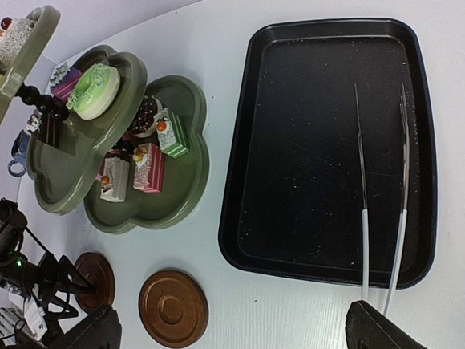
The forward distance from the fingertips along the gripper's axis to the black tray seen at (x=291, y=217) is 20.1 cm.
To line up with the black tray, the gripper must shift right.
